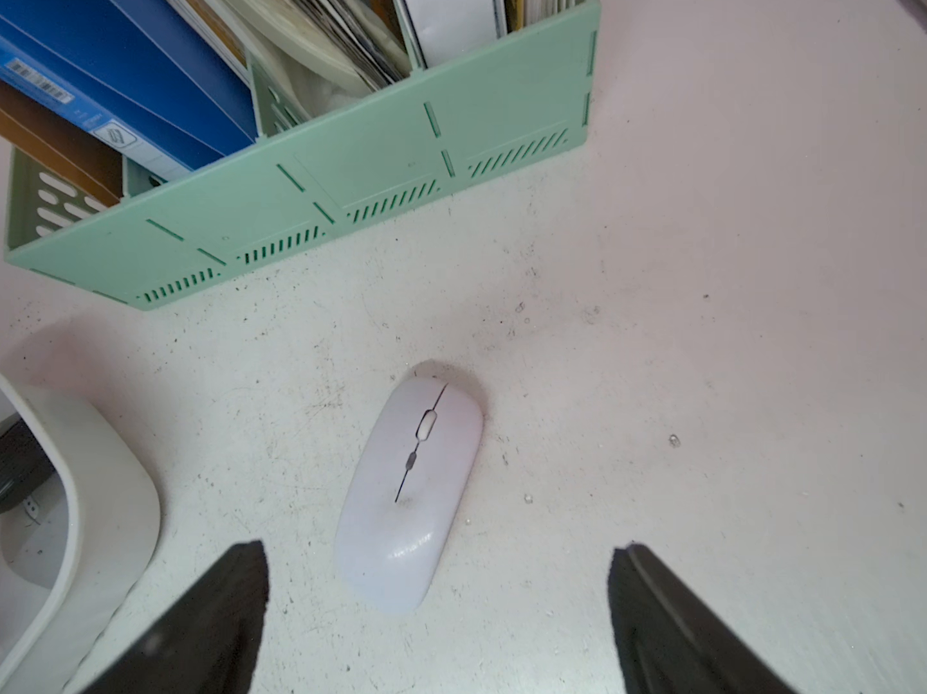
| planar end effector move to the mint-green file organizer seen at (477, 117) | 0.014 m to the right; 0.077 m up |
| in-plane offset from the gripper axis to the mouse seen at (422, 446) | 0.014 m to the left; 0.064 m down |
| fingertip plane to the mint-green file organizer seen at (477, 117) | 0.185 m |
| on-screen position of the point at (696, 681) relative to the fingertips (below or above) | below |
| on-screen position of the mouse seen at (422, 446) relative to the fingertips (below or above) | above |
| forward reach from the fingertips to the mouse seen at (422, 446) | 0.111 m |
